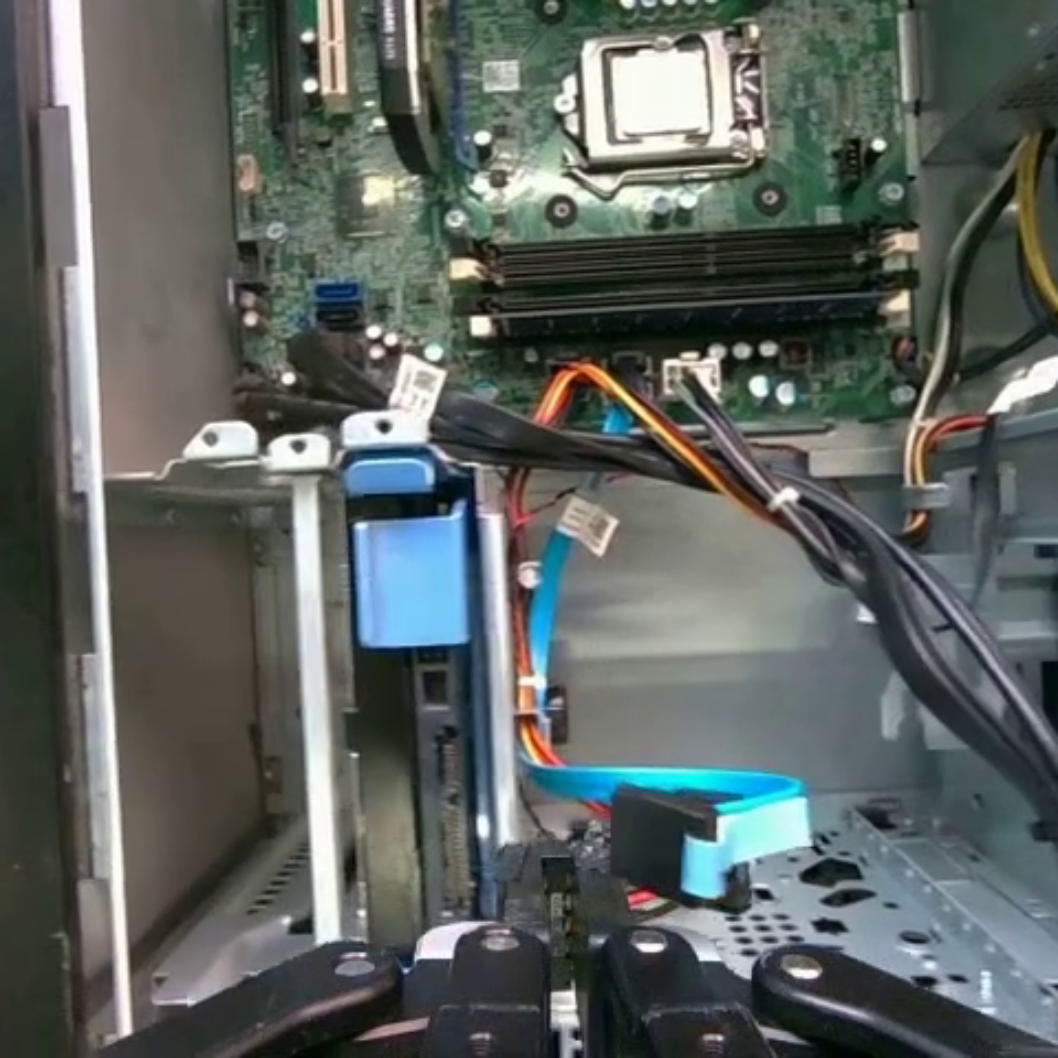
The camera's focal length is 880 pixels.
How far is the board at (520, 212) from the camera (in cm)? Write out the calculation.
True size: about 24.4 cm
Endpoints: (236, 212), (909, 212)
Size in pixels = 909 - 236 = 673 px
Depth = focal length * true size / size in pixels = 880 * 24.4 / 673 = 31.9 cm
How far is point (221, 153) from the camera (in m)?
0.314
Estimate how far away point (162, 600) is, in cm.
25.1
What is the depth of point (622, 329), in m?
0.305
